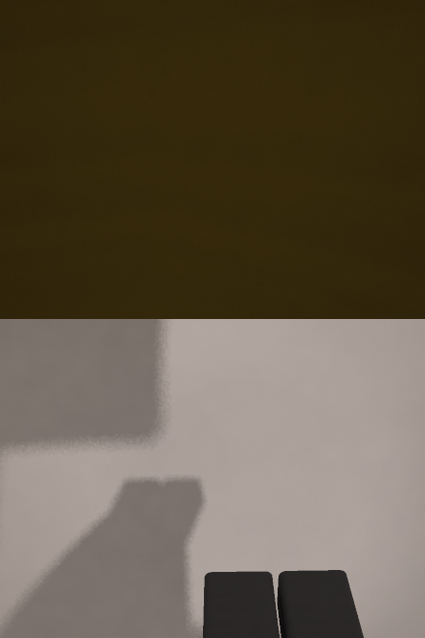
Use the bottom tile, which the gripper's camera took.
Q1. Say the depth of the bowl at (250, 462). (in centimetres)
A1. Its depth is about 17.7 cm.

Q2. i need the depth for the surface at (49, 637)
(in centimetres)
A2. 14.3 cm from the camera.

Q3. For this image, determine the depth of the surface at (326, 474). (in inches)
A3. Depth: 7.0 in.

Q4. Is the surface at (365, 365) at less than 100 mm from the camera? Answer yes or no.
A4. no

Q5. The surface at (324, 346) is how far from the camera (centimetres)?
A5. About 18.6 cm.

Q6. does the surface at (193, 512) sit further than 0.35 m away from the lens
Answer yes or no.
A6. no

